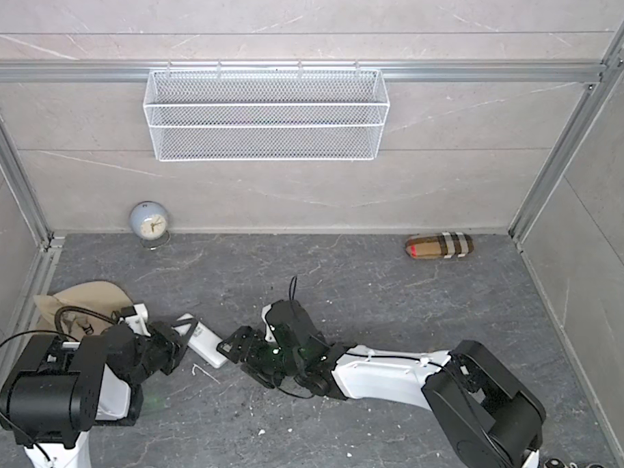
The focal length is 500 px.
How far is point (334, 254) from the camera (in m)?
1.19
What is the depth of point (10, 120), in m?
1.03
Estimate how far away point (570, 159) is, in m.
1.08
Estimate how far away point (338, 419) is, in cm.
92.8
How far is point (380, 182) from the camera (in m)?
1.16
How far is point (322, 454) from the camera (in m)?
0.89
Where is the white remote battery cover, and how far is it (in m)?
(195, 366), 0.994 m
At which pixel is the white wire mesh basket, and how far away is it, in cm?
(186, 124), 95.3 cm
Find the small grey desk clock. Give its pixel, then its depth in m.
(148, 221), 1.159 m
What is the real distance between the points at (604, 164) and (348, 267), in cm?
54.3
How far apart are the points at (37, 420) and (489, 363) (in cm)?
50.3
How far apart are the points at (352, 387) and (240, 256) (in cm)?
56.3
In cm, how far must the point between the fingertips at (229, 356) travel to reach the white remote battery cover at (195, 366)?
9.6
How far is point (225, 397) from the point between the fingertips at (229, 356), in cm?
8.3
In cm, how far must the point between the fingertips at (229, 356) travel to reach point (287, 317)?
23.7
